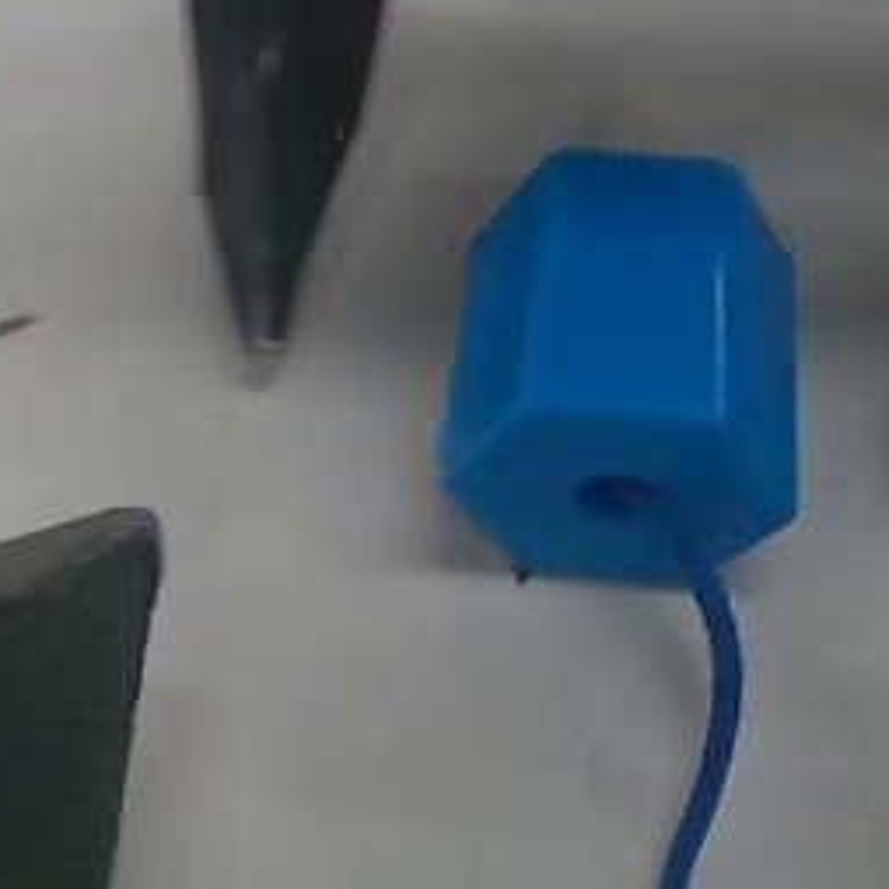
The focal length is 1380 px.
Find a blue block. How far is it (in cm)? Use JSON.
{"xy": [631, 306], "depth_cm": 11.7}
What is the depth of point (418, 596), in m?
0.130
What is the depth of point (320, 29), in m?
0.139
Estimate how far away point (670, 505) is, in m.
0.118
